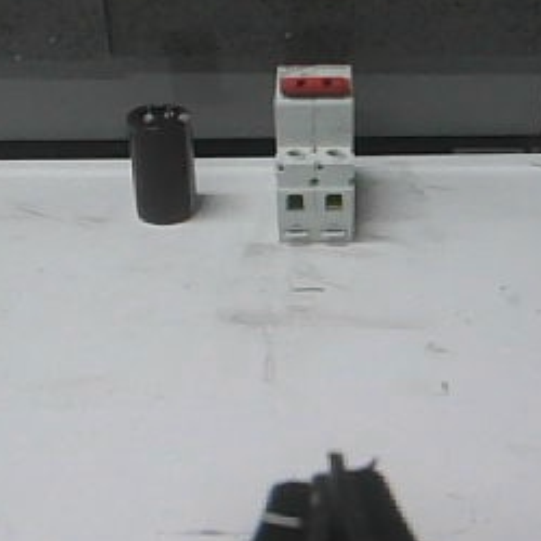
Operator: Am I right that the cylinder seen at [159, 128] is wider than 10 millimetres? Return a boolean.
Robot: true
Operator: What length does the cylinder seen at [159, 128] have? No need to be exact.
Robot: around 57 millimetres
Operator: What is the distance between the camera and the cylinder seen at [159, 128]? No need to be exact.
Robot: around 490 millimetres
